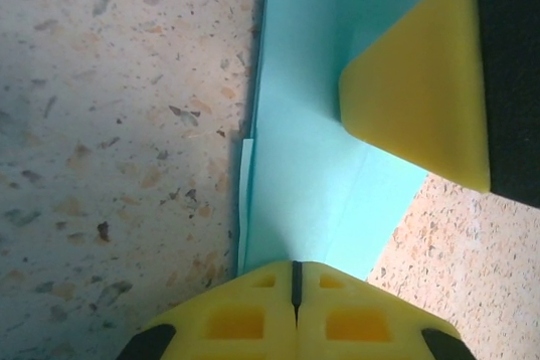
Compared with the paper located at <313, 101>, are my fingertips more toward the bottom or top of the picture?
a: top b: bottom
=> b
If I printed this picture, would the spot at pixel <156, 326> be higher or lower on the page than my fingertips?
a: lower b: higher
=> a
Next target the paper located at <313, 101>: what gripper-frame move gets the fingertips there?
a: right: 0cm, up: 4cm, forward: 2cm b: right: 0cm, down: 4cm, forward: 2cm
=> a
